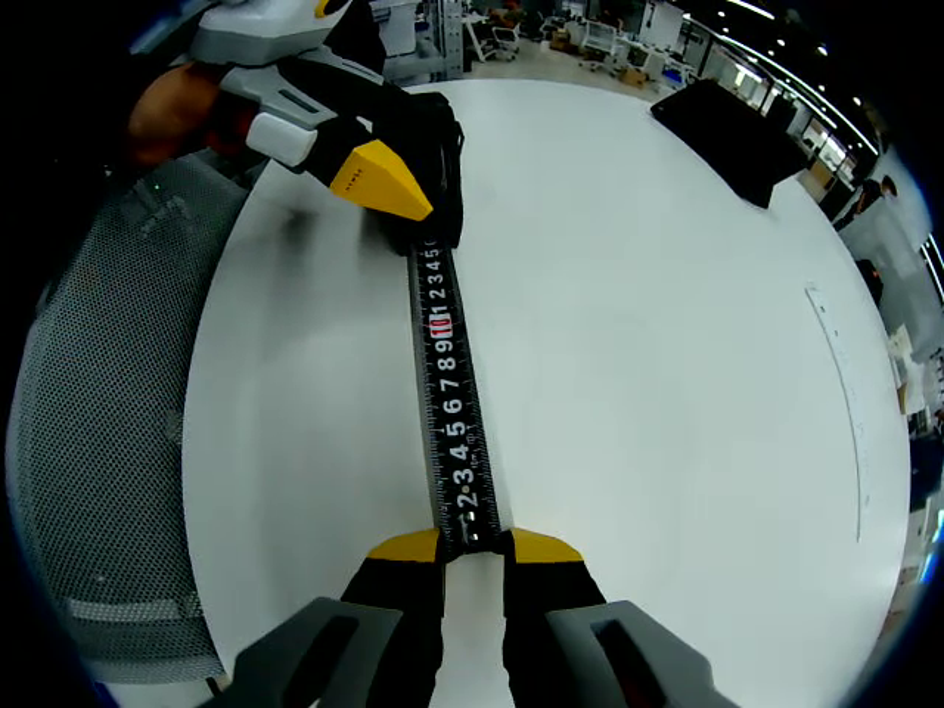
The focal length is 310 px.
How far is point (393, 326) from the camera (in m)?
0.161
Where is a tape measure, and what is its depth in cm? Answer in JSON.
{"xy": [457, 450], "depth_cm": 11.9}
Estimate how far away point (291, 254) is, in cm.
18.4
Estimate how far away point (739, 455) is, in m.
0.135
